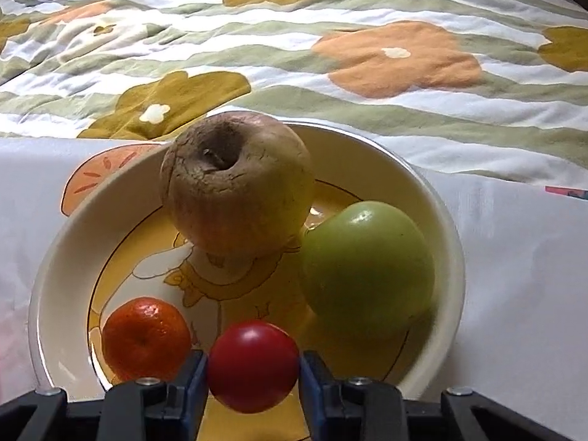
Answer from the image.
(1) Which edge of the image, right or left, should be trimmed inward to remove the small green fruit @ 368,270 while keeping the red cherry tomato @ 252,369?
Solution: Right
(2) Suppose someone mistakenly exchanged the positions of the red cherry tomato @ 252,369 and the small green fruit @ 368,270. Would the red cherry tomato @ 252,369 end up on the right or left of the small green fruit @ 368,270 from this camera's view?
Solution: Right
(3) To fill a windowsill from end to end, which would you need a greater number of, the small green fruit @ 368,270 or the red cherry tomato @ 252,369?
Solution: The red cherry tomato
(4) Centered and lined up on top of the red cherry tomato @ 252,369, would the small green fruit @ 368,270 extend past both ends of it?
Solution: Yes
